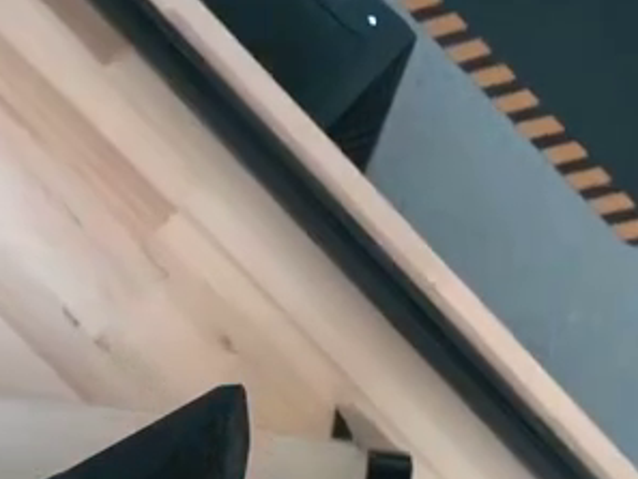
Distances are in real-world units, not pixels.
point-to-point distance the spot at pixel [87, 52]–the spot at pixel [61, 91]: 2.3 centimeters
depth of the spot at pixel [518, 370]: 32.9 centimeters
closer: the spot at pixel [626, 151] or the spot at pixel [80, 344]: the spot at pixel [80, 344]
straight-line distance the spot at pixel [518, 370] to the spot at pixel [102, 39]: 26.2 centimeters
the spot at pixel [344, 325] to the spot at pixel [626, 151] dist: 104.5 centimeters
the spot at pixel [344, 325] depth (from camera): 34.3 centimeters
